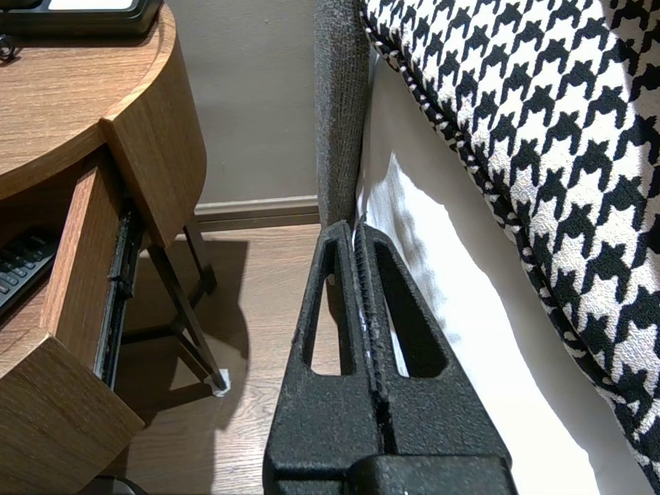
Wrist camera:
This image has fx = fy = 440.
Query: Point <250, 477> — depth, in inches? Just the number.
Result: 28.2
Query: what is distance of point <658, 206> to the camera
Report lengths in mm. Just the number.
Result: 186
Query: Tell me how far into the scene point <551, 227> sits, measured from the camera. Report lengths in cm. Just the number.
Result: 21.7
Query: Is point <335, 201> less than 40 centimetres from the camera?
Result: no
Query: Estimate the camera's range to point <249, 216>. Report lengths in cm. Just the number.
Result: 102.7
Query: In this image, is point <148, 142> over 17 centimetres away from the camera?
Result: yes
